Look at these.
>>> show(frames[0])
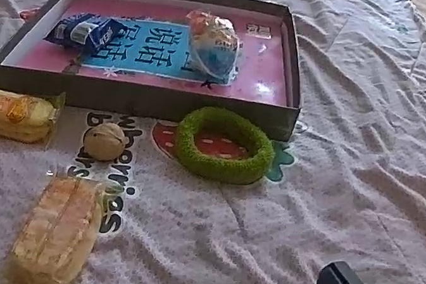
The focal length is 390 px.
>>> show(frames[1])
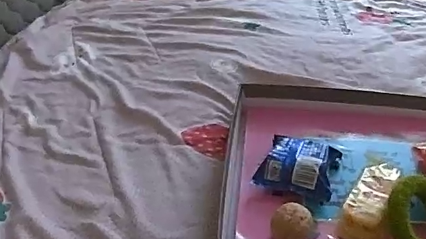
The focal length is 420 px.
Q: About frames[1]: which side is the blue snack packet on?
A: Right
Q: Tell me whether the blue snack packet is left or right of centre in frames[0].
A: Left
